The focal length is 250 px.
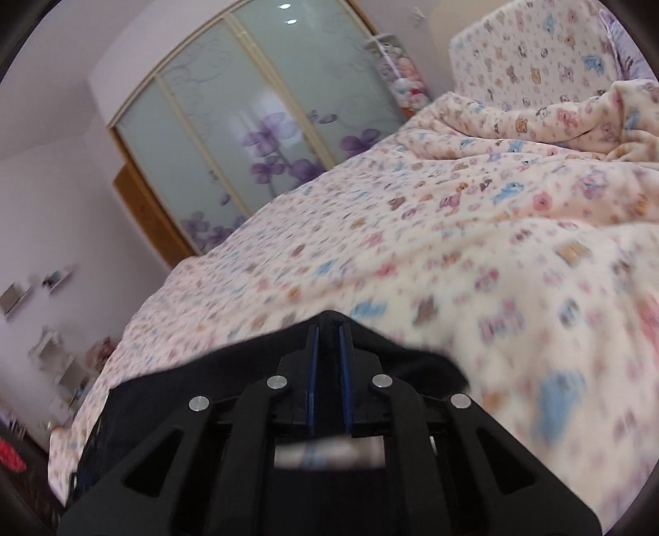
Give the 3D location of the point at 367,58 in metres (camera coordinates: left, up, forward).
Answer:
(-0.287, 1.601, 1.437)

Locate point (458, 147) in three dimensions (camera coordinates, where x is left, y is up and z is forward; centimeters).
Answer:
(-29.4, 27.5, 47.9)

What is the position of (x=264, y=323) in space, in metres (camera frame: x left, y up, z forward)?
(0.102, -0.087, 0.387)

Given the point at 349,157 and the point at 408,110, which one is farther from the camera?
the point at 349,157

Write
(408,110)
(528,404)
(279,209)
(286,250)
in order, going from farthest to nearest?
1. (408,110)
2. (279,209)
3. (286,250)
4. (528,404)

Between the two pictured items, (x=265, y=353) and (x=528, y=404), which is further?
(x=265, y=353)

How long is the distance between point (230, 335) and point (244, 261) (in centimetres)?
40.5

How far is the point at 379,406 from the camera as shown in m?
0.068

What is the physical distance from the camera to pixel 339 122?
1.730 metres

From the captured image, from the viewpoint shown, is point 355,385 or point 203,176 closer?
point 355,385

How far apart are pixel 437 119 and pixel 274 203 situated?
0.786 metres

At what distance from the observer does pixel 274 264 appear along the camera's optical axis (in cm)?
58.0

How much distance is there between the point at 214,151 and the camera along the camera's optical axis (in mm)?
1837

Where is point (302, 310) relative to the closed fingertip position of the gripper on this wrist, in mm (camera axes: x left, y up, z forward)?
(40, -23, 230)

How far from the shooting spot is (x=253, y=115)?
66.65 inches

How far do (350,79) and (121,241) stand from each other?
3152 millimetres

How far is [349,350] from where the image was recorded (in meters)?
0.098

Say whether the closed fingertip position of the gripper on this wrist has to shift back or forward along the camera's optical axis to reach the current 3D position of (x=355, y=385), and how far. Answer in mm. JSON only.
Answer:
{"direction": "back", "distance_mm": 52}

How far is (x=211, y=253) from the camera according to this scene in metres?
1.163

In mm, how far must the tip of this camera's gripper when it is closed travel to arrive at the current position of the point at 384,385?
58

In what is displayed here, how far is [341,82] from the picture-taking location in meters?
1.558

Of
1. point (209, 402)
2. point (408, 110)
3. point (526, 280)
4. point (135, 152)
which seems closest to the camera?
point (209, 402)

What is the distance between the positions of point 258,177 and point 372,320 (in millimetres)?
1980

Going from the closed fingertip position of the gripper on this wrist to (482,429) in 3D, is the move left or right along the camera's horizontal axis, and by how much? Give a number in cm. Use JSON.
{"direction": "right", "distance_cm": 4.2}

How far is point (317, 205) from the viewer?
76.1 centimetres

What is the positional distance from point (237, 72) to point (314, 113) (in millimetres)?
752

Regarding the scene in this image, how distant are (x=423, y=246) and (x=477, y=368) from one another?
0.178 m
